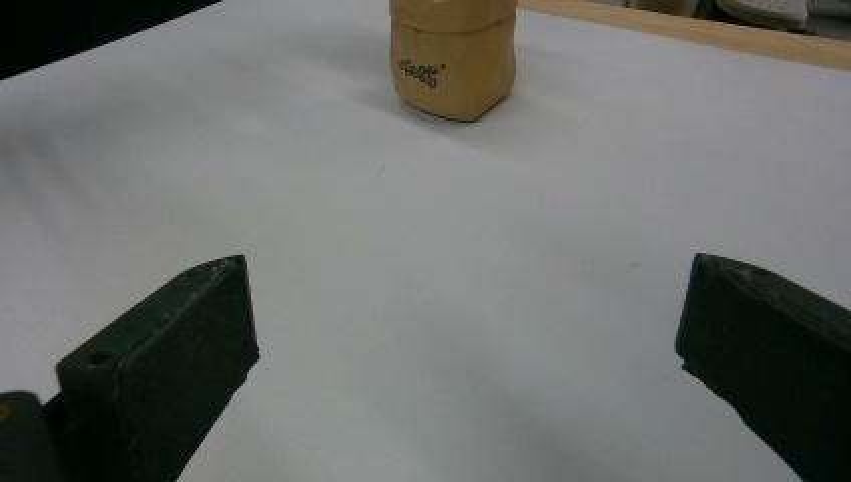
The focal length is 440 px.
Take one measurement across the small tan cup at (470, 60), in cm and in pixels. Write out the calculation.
Physical size ≈ 7.9 cm
Opposite edges: (392, 60), (514, 60)
Size in the image = 514 - 392 = 122 px
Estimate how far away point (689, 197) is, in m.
0.214
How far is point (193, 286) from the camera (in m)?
0.074
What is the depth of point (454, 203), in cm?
23.3
